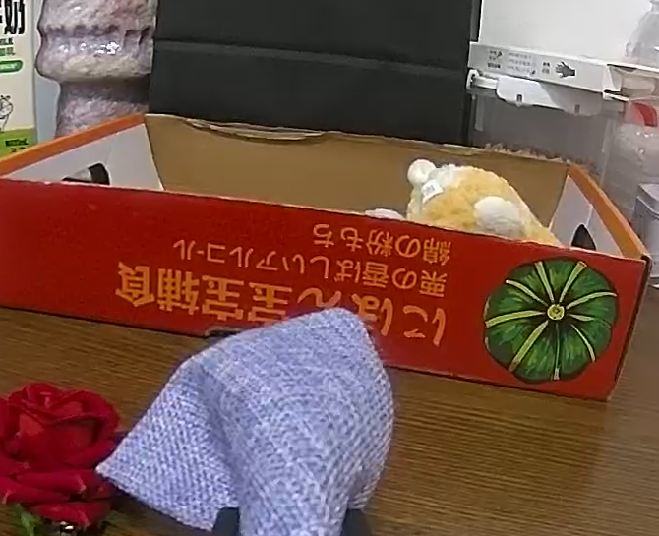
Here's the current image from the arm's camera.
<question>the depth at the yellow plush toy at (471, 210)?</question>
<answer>Around 0.314 metres</answer>
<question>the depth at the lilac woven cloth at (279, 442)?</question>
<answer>Around 0.140 metres</answer>
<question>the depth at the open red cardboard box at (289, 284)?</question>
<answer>Around 0.327 metres</answer>
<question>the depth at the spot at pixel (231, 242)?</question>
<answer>Around 0.324 metres</answer>
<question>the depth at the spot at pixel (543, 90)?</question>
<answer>Around 0.502 metres</answer>
